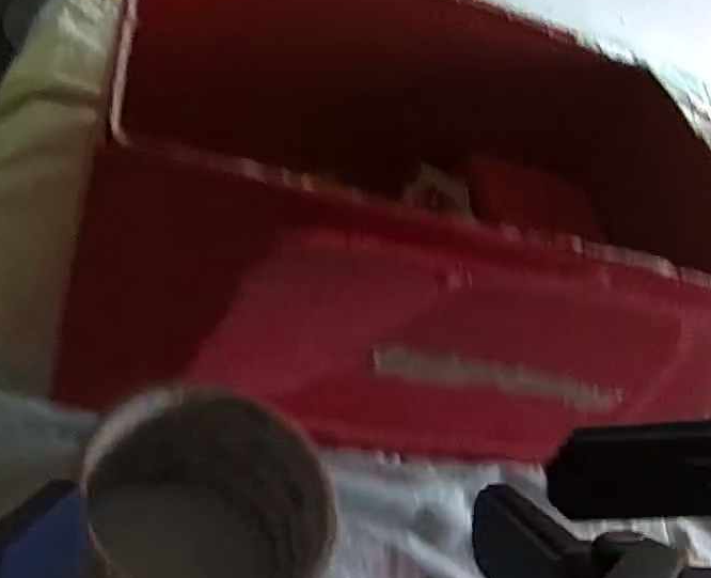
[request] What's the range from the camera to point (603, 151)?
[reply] 0.456 meters.
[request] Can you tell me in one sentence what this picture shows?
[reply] A blurry close-up from a gripper's camera shows a large open container with a few things inside, a round hollow object in front of it, and pale fabric around them.
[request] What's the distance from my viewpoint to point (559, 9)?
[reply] It's roughly 0.818 meters from the lens.
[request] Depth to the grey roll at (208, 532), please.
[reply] Around 0.275 meters.
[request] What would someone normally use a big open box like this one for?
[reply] It is normally used for storing or carrying things.
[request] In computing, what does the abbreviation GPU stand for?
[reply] Graphics processing unit
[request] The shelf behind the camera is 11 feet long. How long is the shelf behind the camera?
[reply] The shelf is 11 feet long.
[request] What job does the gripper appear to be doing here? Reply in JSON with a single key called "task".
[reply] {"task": "handling items around an open container, possibly putting something in or taking something out"}
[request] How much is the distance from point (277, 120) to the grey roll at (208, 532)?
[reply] That's roughly 0.233 meters.
